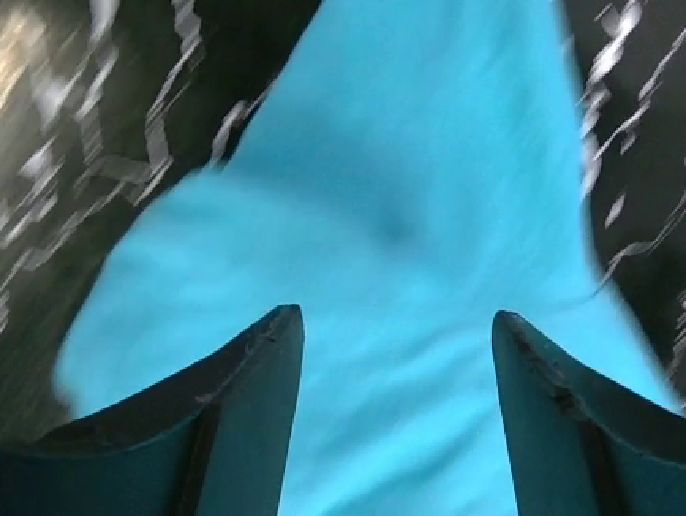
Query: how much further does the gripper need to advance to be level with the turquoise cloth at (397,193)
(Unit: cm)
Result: 6.5 cm.
